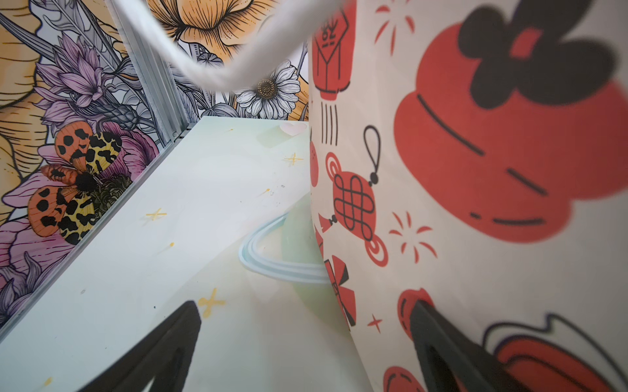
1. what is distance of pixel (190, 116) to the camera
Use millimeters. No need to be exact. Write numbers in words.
Four hundred forty-four millimetres.
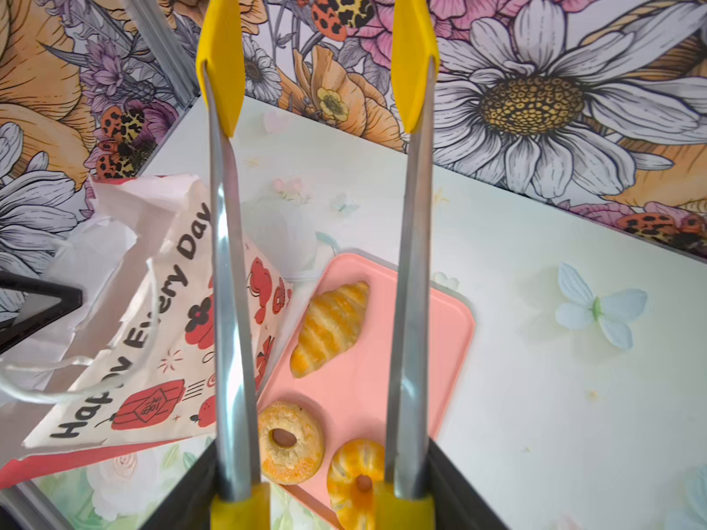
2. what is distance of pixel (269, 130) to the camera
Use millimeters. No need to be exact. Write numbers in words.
Five hundred sixty-four millimetres.
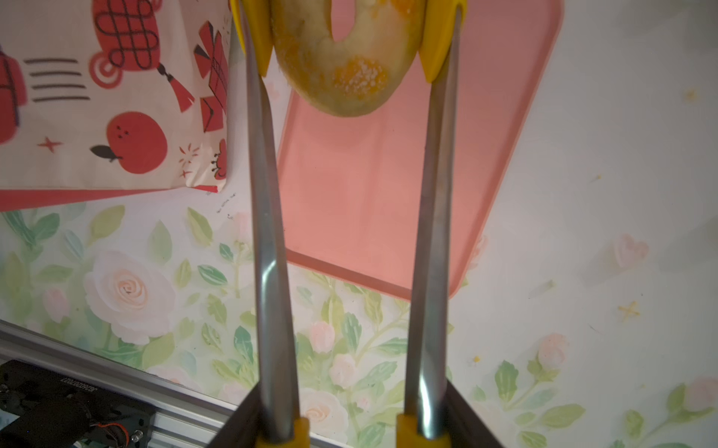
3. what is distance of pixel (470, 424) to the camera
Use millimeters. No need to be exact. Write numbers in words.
Sixty-six millimetres.
